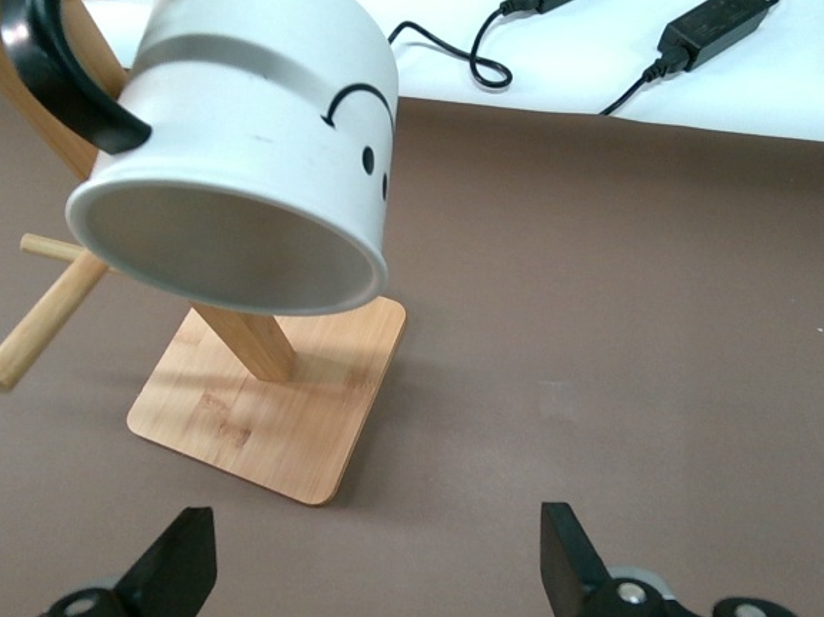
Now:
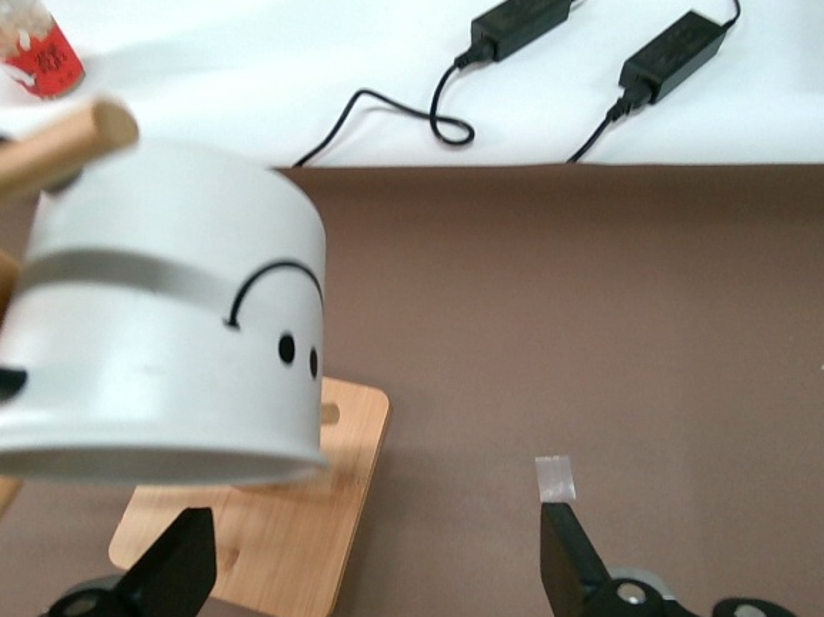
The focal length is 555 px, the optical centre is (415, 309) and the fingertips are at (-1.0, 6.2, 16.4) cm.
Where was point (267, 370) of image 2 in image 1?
[354, 170]
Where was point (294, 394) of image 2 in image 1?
[371, 202]
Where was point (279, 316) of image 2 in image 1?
[365, 129]
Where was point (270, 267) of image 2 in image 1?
[362, 88]
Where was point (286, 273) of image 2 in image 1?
[372, 98]
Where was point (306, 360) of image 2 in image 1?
[380, 180]
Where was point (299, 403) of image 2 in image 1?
[373, 211]
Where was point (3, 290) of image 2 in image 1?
[112, 84]
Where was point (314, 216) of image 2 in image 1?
[394, 64]
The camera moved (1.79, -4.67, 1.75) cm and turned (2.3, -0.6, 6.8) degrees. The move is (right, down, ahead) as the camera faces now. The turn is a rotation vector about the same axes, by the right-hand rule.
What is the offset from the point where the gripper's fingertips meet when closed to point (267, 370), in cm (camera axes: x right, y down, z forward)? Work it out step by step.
Match in image 1: (354, 170)
Lens distortion: small
Corrected for the turn = (354, 170) rotated by (-2.3, 0.6, -6.8) degrees = (346, 201)
Disparity in y = 201 - 370 = -169 px
Pixels from centre = 201 - 309 = -108 px
Depth = (focal length × move down - pixels from centre × move ahead) / disparity = (555 × (-4.67) - (-108) × 1.75) / (-169) = (-2591.85 - (-189)) / (-169) = -2402.85 / (-169) = 14.2 cm
Right of the camera = (x - centre x) × depth / focal length = (267 - 415) × 14.2 / 555 = -3.8 cm
Down from the camera = (y - centre y) × depth / focal length = (370 - 309) × 14.2 / 555 = 1.6 cm
Offset = (right, down, depth) - fingertips = (-3.8, 1.6, 14.2) - (-1.0, 6.2, 16.4) = (-2.8, -4.6, -2.2) cm
If I closed now, would that point be between the fingertips? no
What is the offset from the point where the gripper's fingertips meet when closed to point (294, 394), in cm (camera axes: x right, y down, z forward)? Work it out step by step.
Match in image 1: (371, 202)
Lens distortion: small
Corrected for the turn = (371, 202) rotated by (-2.3, 0.6, -6.8) degrees = (366, 231)
Disparity in y = 231 - 394 = -163 px
Pixels from centre = 231 - 309 = -78 px
Depth = (focal length × move down - pixels from centre × move ahead) / disparity = (555 × (-4.67) - (-78) × 1.75) / (-163) = (-2591.85 - (-136.5)) / (-163) = -2455.35 / (-163) = 15.1 cm
Right of the camera = (x - centre x) × depth / focal length = (294 - 415) × 15.1 / 555 = -3.3 cm
Down from the camera = (y - centre y) × depth / focal length = (394 - 309) × 15.1 / 555 = 2.3 cm
Offset = (right, down, depth) - fingertips = (-3.3, 2.3, 15.1) - (-1.0, 6.2, 16.4) = (-2.3, -3.9, -1.3) cm
If I closed now, would that point be between the fingertips? no
